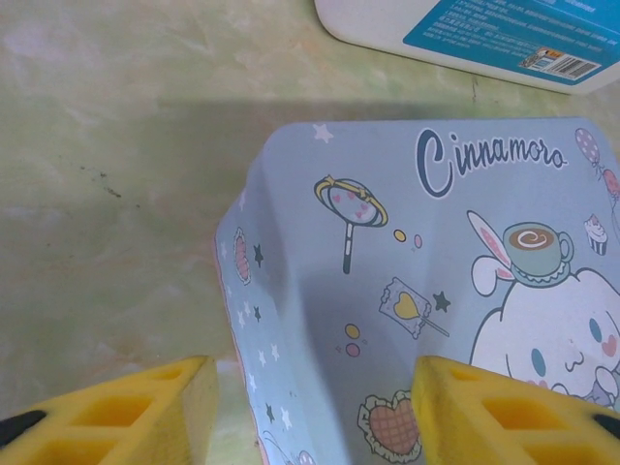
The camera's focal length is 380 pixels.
Is the distance from the camera to the pale-blue cartoon tin seen at (465, 252) greater than the distance to point (328, 435)? Yes
Is the distance from the camera to point (189, 253) greater than the distance to point (299, 66)? No
Is the distance from the camera to point (513, 257) greater than the distance to point (519, 397)? Yes
Please determine how far apart the pale-blue cartoon tin seen at (465, 252) and point (234, 450) are. [inches] Leave out the unit. 4.3
depth of point (230, 239)
[inches] Leave out the unit. 5.4
Please tell me the depth of point (234, 450) as seen from the camera. [inches] Leave out the unit. 5.5
Give me the direct distance from point (328, 435) to point (299, 66). [inches] Leave out the unit. 7.2
